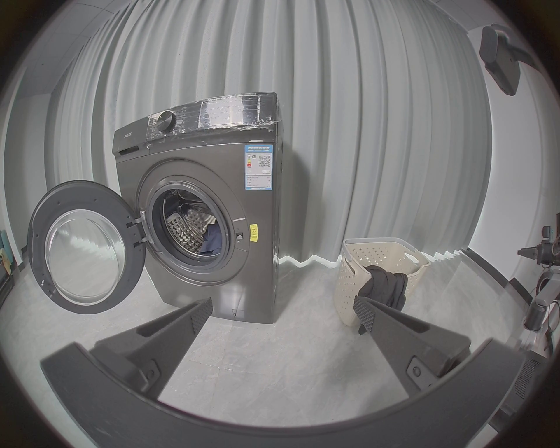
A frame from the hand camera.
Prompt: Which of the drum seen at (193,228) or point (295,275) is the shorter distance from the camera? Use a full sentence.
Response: Weighing the drum seen at (193,228) against point (295,275) for camera distance, the nearer is the drum seen at (193,228).

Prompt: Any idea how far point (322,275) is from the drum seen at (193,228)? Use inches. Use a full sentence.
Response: Between point (322,275) and the drum seen at (193,228), the distance is 32.8 inches.

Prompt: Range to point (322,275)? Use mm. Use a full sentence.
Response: Relative to the camera, point (322,275) sits at a depth of 949 millimetres.

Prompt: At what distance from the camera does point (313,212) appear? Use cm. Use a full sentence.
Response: Relative to the camera, point (313,212) sits at a depth of 95.2 centimetres.

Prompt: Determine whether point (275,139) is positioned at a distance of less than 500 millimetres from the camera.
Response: yes

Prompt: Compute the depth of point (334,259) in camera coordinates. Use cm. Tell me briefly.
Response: Point (334,259) lies at roughly 105.4 centimetres from the camera.

